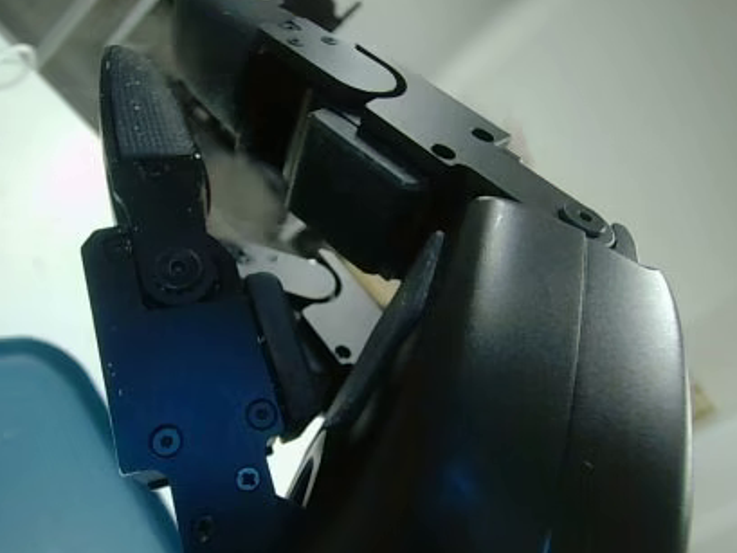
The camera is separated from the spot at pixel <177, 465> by 0.07 metres.
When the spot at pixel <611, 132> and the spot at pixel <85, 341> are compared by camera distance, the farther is the spot at pixel <611, 132>.
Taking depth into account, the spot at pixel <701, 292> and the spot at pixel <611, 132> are 1.12 metres apart.
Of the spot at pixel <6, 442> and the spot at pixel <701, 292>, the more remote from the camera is the spot at pixel <701, 292>.
